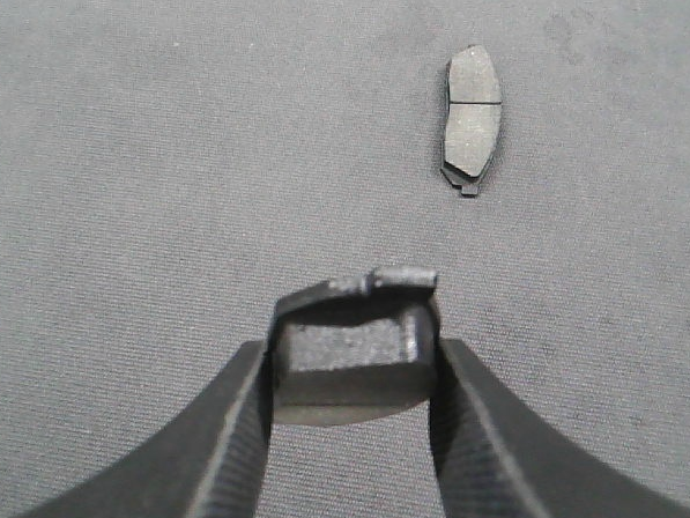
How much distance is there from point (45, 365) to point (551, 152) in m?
0.329

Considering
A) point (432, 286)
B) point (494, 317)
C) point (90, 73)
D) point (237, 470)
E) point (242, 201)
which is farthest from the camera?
point (90, 73)

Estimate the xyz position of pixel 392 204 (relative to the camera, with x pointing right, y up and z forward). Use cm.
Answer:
(2.9, 3.4, 35.4)

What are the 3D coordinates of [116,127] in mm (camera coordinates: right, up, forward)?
(-154, 89, 386)

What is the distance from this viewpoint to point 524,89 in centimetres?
38.1

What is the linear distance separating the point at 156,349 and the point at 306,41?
9.27 inches

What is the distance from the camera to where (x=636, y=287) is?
0.327 m

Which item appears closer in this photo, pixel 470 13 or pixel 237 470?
pixel 237 470

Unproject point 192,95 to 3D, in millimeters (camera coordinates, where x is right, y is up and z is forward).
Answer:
(-105, 113, 392)

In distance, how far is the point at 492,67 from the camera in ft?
1.223

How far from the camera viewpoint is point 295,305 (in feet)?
0.382

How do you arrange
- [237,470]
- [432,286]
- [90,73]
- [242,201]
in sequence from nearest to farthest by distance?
[237,470], [432,286], [242,201], [90,73]

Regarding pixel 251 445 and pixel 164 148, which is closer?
pixel 251 445

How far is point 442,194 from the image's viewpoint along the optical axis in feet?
1.165

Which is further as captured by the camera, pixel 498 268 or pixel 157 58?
pixel 157 58

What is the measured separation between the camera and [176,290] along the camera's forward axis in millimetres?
340

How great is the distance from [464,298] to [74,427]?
225mm

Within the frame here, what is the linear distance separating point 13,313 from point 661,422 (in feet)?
1.198

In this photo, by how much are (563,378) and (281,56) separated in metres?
0.280

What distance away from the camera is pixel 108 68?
1.326 feet

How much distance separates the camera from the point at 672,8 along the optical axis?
1.312ft

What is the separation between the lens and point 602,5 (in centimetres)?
40.5

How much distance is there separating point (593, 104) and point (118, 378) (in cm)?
33.9
